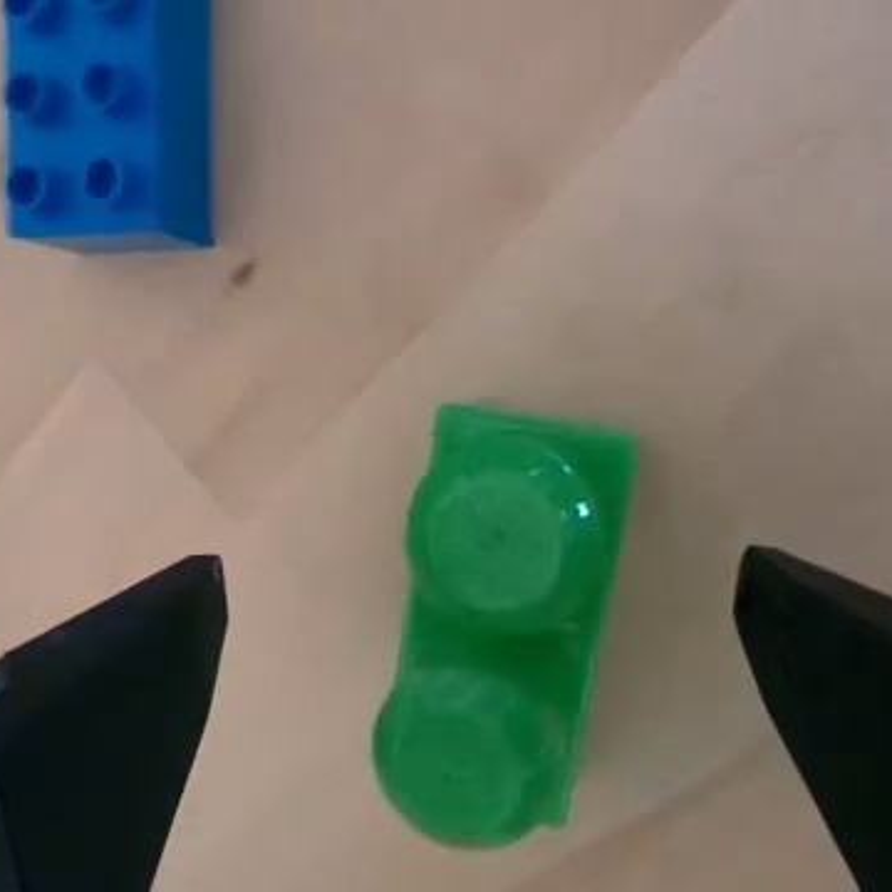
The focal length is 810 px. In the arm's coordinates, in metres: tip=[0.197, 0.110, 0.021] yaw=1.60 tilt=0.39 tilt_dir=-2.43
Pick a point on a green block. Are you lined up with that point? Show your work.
Green block: pixel (526, 491)
Spot straight below the gripper: (484, 590)
Offset right in the picture ≈ 0.005 m
Offset up in the picture ≈ 0.014 m
Picture right, in the arm's axes = (cos(yaw), sin(yaw)) = (cos(1.60), sin(1.60)) = (-0.029, 1.000)
Picture up, in the arm's axes = (-sin(yaw), cos(yaw)) = (-1.000, -0.029)
Move = offset right × picture right + offset up × picture up = 0.005 × (-0.029, 1.000) + 0.014 × (-1.000, -0.029) = (-0.014, 0.005) m
Target = tip + move = (0.197, 0.110) + (-0.014, 0.005) = (0.183, 0.115) m
Distance to move = √((-0.014)² + 0.005²) = 0.015 m
Lined up (within 0.02 m)? 0.015 < 0.02, so yes
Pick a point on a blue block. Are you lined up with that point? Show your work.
Blue block: pixel (107, 58)
Spot straight below the gripper: (484, 590)
Offset right in the picture ≈ -0.067 m
Offset up in the picture ≈ 0.085 m
Picture right, in the arm's axes = (cos(yaw), sin(yaw)) = (cos(1.60), sin(1.60)) = (-0.029, 1.000)
Picture up, in the arm's axes = (-sin(yaw), cos(yaw)) = (-1.000, -0.029)
Move = offset right × picture right + offset up × picture up = -0.067 × (-0.029, 1.000) + 0.085 × (-1.000, -0.029) = (-0.083, -0.069) m
Target = tip + move = (0.197, 0.110) + (-0.083, -0.069) = (0.114, 0.041) m
Distance to move = √((-0.083)² + (-0.069)²) = 0.108 m
Lined up (within 0.02 m)? 0.108 ≥ 0.02, so no
